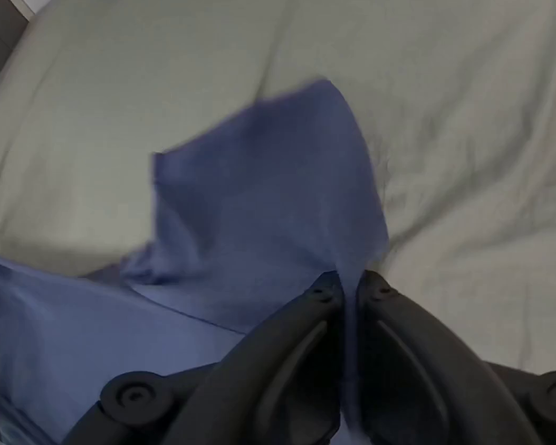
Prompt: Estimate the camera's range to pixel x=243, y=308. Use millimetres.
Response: 195 millimetres, roughly.

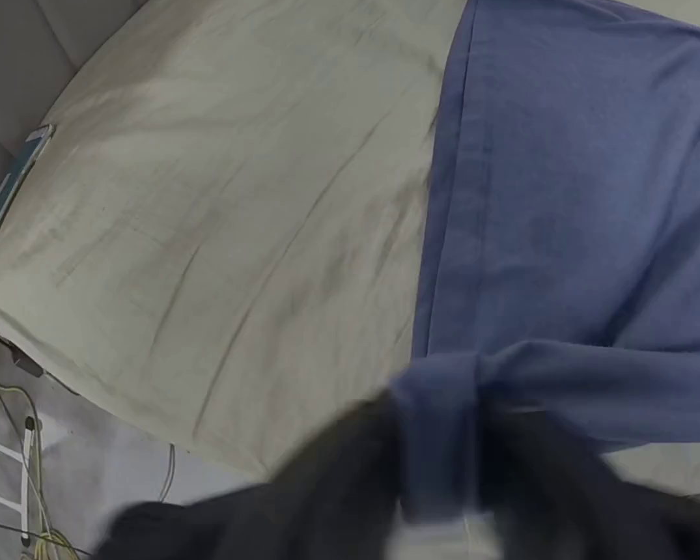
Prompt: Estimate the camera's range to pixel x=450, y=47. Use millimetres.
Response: 247 millimetres, roughly.

